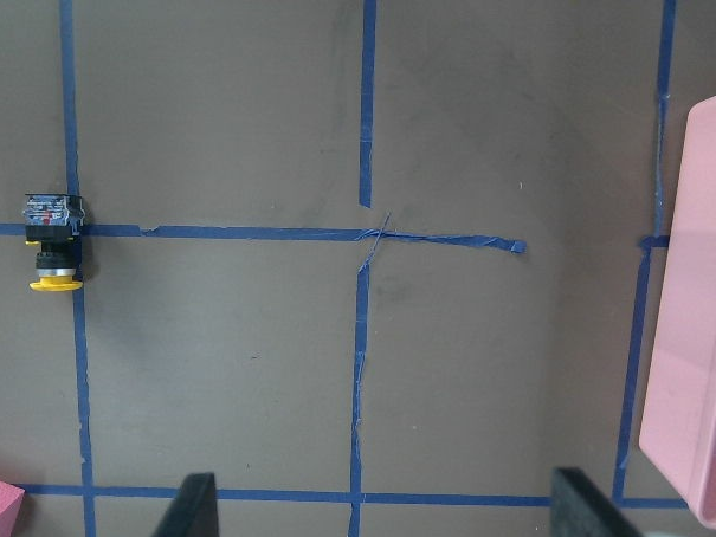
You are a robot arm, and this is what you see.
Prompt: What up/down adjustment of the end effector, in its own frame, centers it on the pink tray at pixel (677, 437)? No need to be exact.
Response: down: 9 centimeters

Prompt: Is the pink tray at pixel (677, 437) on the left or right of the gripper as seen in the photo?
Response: right

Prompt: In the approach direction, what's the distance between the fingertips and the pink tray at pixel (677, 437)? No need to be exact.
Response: about 26 centimeters

